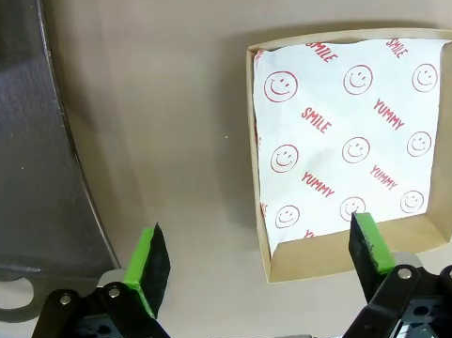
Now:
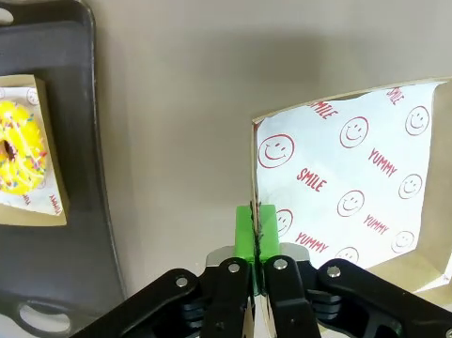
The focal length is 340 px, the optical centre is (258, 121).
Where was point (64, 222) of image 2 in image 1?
out of view
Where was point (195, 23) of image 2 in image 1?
out of view
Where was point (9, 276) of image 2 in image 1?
out of view
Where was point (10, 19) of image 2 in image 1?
out of view
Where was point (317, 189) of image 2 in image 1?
moved
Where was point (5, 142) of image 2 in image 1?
out of view
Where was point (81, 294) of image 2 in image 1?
[38, 237]
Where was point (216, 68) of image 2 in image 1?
out of view
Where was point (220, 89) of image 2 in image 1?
out of view
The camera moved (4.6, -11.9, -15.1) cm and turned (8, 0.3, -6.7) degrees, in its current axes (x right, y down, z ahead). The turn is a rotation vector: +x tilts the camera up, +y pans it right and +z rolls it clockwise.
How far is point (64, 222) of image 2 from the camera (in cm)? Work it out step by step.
Match in image 1: out of view, so can't triangulate
Estimated depth ≈ 27.7 cm
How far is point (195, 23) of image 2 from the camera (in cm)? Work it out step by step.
Match in image 1: out of view, so can't triangulate
Estimated depth ≈ 28.2 cm
